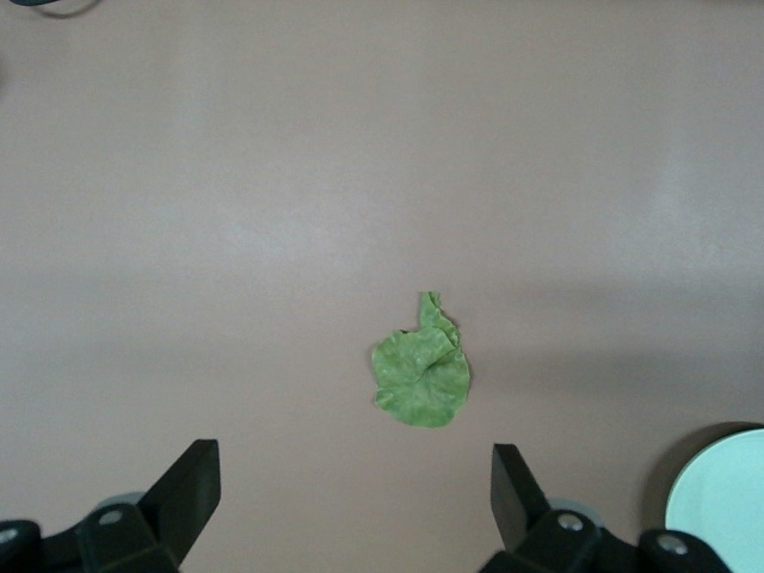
How far to go forward till I'm level with the lettuce?
=> 32.4 cm.
In this picture, the lettuce is left of the gripper or right?
=> Right.
